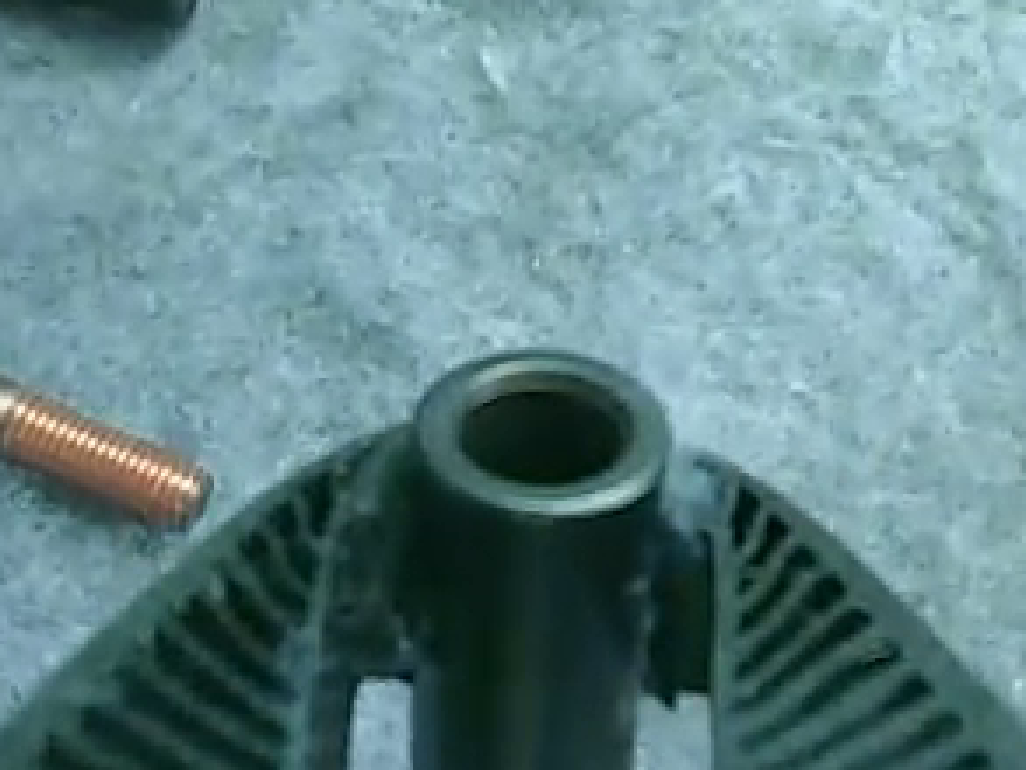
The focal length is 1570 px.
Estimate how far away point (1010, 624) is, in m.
0.218
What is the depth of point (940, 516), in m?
0.223
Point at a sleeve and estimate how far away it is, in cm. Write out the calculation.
Pixel: (530, 568)
Endpoints: (393, 596), (663, 596)
Span in the image = 663 − 393 = 270 px
True span ≈ 2.0 cm
Distance from the camera = focal length × true span / span in the image = 1570 × 2.0 / 270 = 11.6 cm
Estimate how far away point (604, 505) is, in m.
0.108
